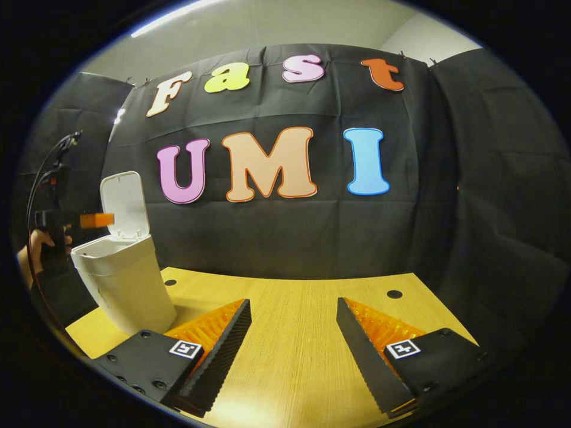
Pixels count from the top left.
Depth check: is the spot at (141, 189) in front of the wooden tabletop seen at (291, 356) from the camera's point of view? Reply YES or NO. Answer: NO.
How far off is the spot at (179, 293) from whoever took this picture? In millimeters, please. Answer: Around 565 mm.
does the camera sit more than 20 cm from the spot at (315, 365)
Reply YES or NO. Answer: YES.
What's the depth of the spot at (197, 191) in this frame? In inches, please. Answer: Around 28.6 in.
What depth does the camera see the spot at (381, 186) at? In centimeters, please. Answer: Around 63.7 cm.
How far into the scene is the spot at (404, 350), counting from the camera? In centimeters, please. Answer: Around 5.4 cm.
